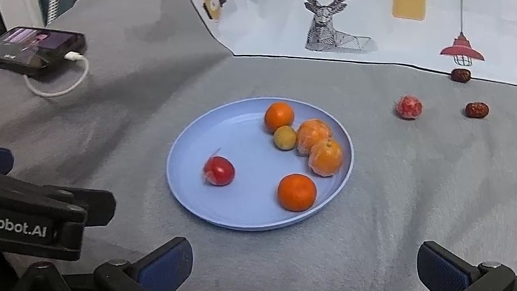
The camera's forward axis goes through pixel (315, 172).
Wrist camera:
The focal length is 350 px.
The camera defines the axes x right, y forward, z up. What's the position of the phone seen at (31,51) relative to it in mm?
[-304, 279, 121]
